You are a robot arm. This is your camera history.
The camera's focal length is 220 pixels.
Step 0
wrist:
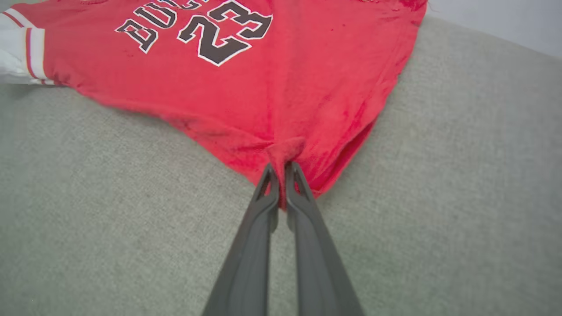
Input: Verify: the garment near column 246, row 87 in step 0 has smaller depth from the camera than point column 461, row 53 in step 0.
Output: yes
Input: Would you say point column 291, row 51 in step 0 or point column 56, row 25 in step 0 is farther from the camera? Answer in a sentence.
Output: Of the two, point column 291, row 51 in step 0 and point column 56, row 25 in step 0, the farther is point column 56, row 25 in step 0.
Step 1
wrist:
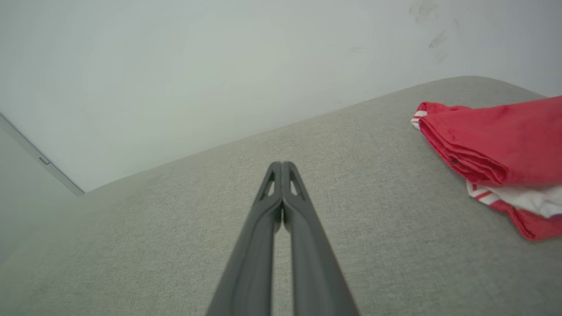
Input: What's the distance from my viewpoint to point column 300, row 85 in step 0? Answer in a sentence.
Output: The camera is separated from point column 300, row 85 in step 0 by 17.8 centimetres.
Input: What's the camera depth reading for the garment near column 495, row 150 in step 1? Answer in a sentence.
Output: The scene depth at the garment near column 495, row 150 in step 1 is 17.4 centimetres.
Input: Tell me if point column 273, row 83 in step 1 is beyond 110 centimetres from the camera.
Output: no
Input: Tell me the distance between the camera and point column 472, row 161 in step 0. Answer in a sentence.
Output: In camera coordinates, point column 472, row 161 in step 0 has a depth of 15.1 centimetres.
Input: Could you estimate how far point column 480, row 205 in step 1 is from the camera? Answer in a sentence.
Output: Point column 480, row 205 in step 1 lies at roughly 18.4 centimetres from the camera.
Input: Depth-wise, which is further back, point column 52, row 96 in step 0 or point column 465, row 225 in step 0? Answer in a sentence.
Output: Of the pair point column 52, row 96 in step 0 and point column 465, row 225 in step 0, the one farther out is point column 52, row 96 in step 0.
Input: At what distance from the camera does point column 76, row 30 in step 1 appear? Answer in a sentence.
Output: From the look of it, point column 76, row 30 in step 1 is 57.4 centimetres from the camera.
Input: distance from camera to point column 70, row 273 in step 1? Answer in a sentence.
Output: The distance from the camera to point column 70, row 273 in step 1 comes out to 30.0 centimetres.
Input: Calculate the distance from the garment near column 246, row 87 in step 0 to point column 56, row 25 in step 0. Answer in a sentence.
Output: Measured in 3D, the distance from the garment near column 246, row 87 in step 0 to point column 56, row 25 in step 0 is 25.5 centimetres.
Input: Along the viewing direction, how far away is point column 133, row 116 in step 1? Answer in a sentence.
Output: Point column 133, row 116 in step 1 is at a depth of 71.1 centimetres.
